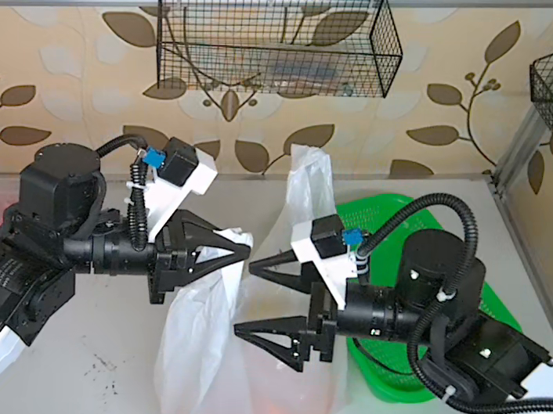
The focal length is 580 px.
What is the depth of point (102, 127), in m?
1.17
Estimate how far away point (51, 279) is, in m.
0.48
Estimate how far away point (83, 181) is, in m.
0.49
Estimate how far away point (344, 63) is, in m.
0.95
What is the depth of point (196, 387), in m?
0.68
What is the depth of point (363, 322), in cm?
57.3
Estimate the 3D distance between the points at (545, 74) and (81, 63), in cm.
76.2
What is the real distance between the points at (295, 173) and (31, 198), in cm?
39.9
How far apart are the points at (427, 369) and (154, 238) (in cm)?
28.0
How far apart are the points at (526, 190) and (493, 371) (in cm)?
83.6
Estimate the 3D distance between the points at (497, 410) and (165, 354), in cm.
35.9
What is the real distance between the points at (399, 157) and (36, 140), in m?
0.77
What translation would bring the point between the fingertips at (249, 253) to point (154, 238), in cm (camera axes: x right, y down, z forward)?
-9.3, -1.5, -4.2
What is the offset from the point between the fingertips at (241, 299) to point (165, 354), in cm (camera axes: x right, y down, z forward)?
-8.6, 7.5, 7.1
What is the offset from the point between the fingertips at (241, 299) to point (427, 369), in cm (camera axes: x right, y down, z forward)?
16.4, 5.5, -9.7
